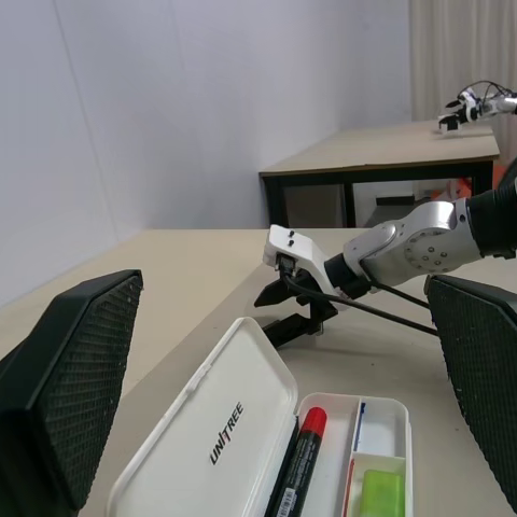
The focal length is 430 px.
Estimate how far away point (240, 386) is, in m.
0.300
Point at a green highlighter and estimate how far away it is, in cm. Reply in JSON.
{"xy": [383, 487], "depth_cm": 26.8}
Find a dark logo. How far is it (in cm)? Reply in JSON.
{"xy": [224, 435], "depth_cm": 26.8}
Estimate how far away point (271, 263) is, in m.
0.433
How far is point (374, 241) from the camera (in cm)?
39.4
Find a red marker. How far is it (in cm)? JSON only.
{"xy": [291, 498], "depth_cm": 26.6}
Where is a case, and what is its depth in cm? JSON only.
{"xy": [211, 457], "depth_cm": 25.1}
